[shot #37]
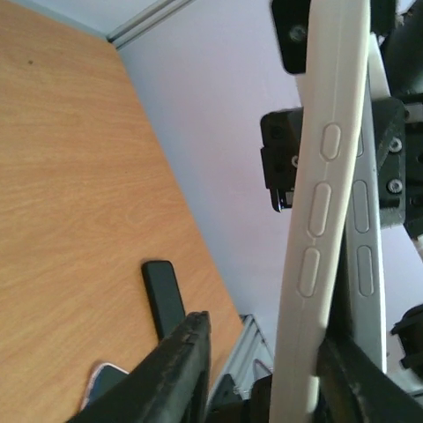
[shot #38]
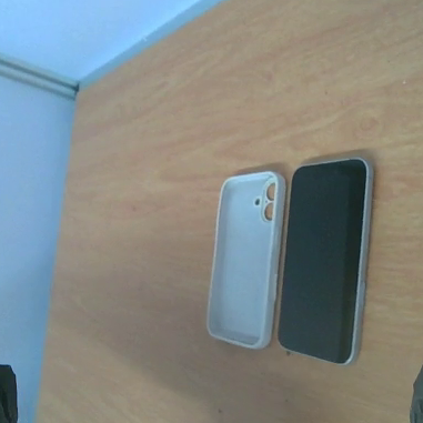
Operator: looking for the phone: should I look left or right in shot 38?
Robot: Right
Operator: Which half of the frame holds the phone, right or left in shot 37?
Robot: Left
